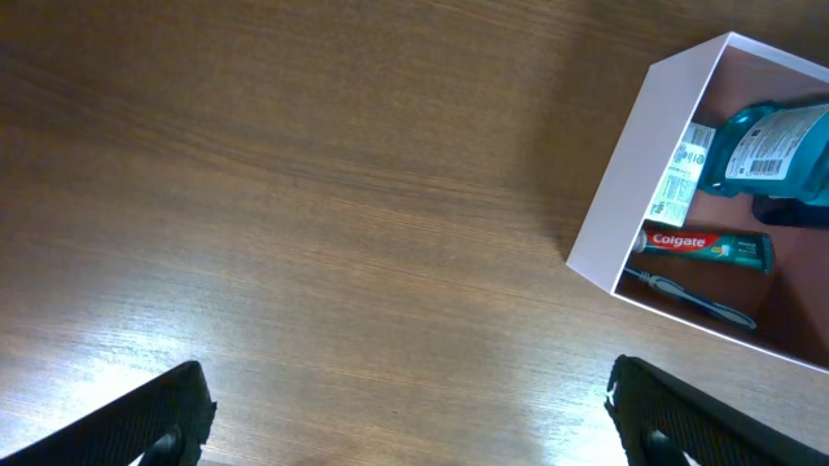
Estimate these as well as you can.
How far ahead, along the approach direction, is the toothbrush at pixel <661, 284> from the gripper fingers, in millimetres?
255 mm
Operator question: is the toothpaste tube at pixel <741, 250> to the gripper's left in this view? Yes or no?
No
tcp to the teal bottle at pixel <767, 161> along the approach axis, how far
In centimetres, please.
21.9 cm
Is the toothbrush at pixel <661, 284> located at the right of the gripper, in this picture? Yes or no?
Yes
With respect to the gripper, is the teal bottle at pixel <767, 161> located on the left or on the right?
Right
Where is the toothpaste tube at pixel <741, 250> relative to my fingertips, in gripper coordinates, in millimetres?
Right 293 mm, then down 106 mm, then forward 261 mm
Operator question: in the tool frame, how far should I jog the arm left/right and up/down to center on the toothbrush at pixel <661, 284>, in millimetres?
Right 225 mm, then down 138 mm
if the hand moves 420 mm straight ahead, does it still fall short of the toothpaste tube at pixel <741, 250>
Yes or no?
No
